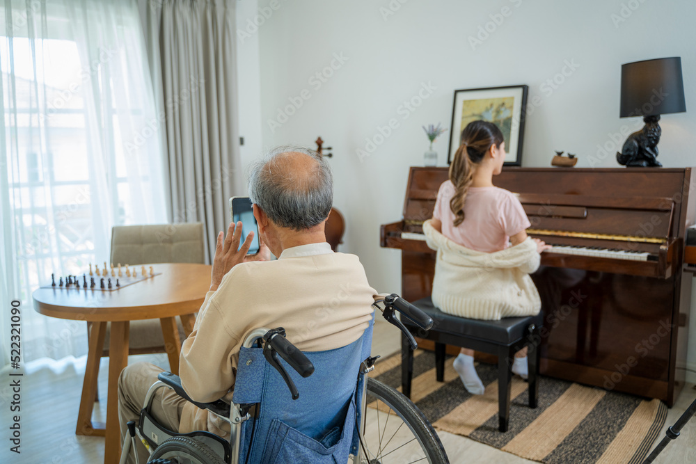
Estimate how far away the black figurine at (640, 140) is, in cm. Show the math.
Opposite edges: (645, 116), (645, 166)
True size: about 24.5 cm
Size in the image = 166 - 116 = 50 px
Focal length: about 520 px
Distance from the camera = focal length * true size / size in the image = 520 * 24.5 / 50 = 254.8 cm
